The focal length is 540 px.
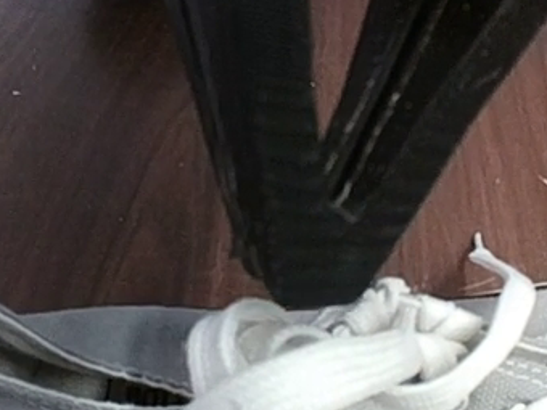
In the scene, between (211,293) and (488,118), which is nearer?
(211,293)

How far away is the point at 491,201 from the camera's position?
0.672 feet

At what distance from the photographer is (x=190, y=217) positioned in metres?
0.208

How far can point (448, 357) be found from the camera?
0.324 feet

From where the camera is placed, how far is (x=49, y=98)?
0.263 meters

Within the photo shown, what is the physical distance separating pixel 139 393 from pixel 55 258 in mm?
102

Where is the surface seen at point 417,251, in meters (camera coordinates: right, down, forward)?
(0.052, 0.017, 0.192)

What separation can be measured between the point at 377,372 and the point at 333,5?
273mm

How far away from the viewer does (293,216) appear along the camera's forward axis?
6.8cm

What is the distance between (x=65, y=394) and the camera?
0.346 ft

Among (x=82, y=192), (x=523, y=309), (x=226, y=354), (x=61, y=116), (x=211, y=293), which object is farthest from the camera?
(x=61, y=116)

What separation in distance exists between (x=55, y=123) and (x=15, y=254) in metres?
0.079

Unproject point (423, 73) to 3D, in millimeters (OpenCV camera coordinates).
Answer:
(21, -18, 71)

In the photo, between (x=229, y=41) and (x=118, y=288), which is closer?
(x=229, y=41)

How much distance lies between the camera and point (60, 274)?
0.633 feet

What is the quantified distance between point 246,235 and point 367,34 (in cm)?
4.3

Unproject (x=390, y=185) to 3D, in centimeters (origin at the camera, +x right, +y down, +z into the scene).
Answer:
(1.6, -0.3, 7.1)

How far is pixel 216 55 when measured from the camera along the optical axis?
2.39 inches

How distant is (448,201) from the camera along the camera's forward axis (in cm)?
20.6

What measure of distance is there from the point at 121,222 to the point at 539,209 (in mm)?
168

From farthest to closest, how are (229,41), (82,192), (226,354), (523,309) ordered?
(82,192), (523,309), (226,354), (229,41)

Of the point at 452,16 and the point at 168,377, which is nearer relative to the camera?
the point at 452,16

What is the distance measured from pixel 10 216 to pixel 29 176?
0.023m
